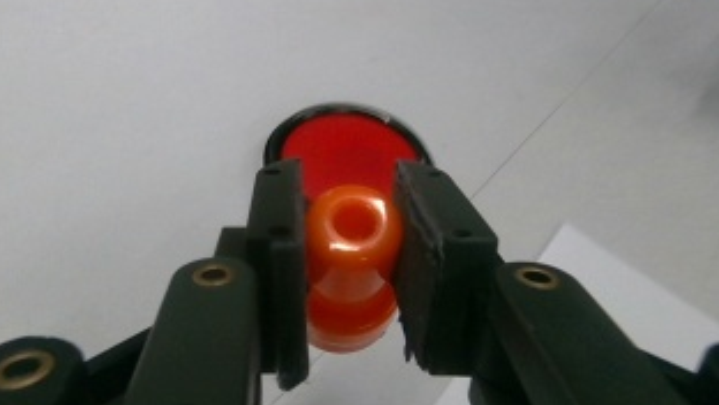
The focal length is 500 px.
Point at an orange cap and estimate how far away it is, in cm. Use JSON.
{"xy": [351, 217], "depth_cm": 10.3}
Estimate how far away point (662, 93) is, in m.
0.27
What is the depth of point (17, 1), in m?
0.25
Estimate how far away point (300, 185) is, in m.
0.10
